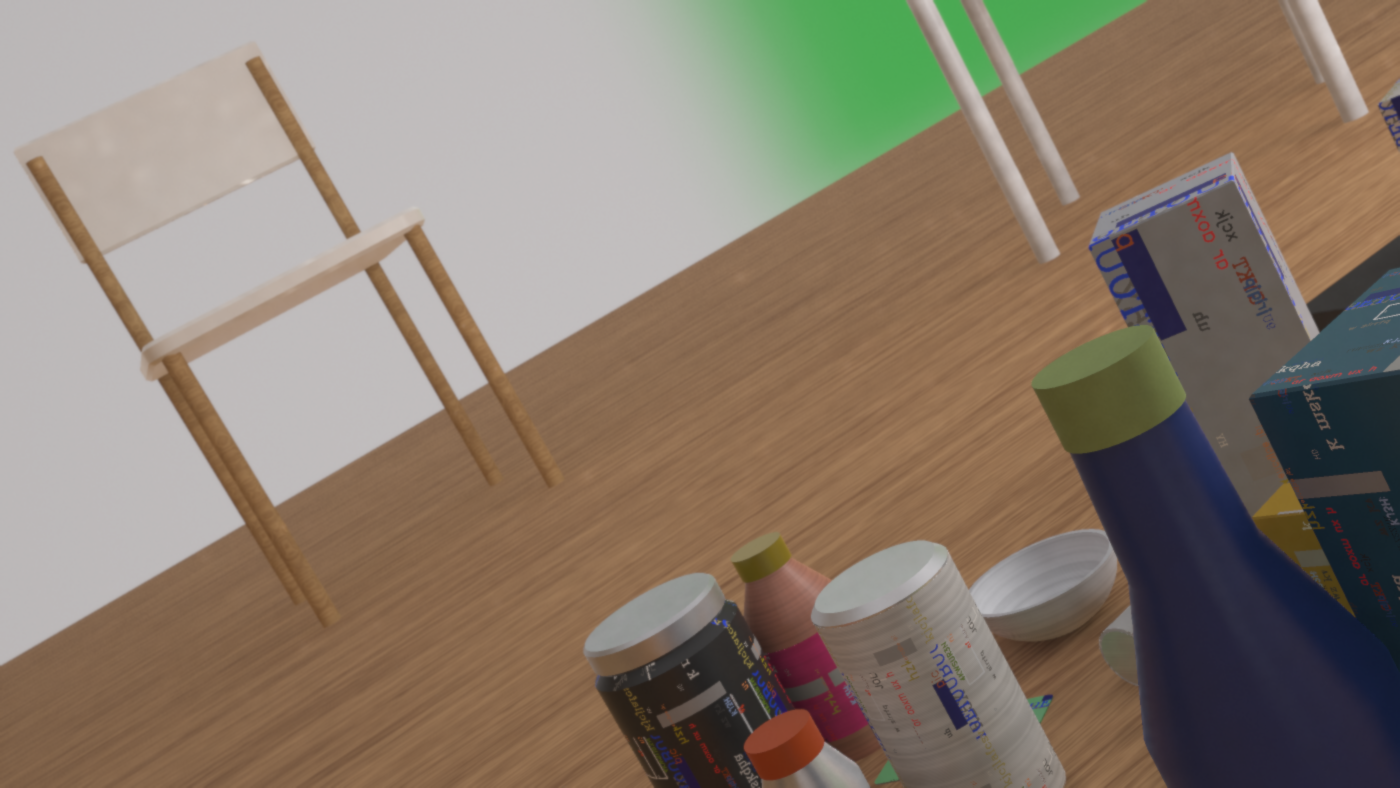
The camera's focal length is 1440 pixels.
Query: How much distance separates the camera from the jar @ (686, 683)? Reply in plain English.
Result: Around 0.694 metres.
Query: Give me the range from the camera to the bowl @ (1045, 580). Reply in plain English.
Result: 0.819 metres, roughly.
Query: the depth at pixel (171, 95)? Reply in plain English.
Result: Close to 2.343 metres.
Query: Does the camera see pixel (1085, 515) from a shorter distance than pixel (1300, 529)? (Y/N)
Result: N
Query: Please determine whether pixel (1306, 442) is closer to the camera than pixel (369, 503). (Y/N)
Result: Y
